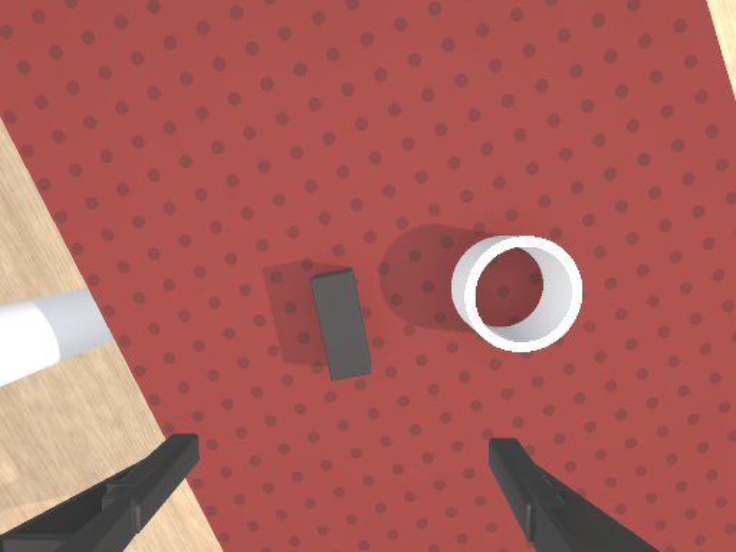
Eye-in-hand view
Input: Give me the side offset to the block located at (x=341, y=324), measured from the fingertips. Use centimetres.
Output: 2.0 left
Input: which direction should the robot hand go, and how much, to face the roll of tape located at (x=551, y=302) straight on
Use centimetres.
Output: 15.9 right; 1.2 up
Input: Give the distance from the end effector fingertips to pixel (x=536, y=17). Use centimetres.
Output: 36.6
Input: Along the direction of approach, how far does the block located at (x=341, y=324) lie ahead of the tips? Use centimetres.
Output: 19.7
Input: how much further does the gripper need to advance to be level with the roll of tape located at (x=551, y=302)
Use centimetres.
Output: 21.5
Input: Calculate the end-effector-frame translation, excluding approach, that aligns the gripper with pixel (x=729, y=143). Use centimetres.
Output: 31.5 right; 14.9 up
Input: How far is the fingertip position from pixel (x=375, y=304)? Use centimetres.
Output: 23.1
